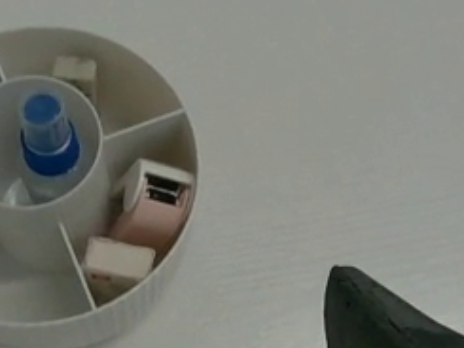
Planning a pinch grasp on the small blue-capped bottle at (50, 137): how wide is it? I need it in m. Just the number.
0.02
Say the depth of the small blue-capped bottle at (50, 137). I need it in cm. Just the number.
28
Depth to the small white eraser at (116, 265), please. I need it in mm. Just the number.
325
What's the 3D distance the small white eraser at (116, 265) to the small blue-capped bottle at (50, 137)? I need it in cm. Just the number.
7
